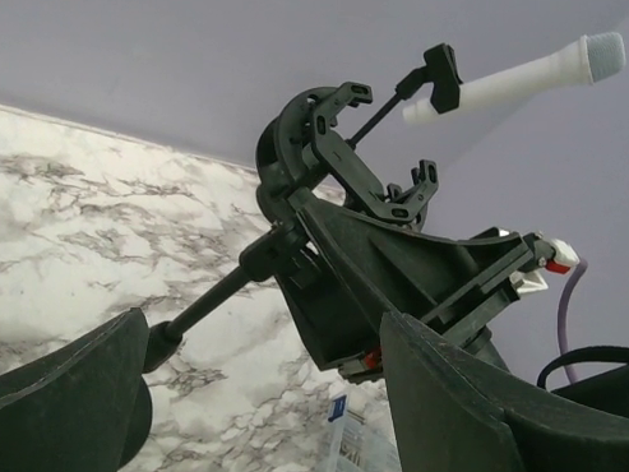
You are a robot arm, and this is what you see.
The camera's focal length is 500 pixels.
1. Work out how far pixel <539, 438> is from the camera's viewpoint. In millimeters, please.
61 mm
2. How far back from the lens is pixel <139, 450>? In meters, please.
0.407 m
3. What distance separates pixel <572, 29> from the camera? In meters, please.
0.822 m
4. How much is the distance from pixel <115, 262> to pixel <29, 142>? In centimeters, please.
16.7 cm
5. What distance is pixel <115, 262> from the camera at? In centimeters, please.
51.0 cm
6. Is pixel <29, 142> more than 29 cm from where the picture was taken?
Yes
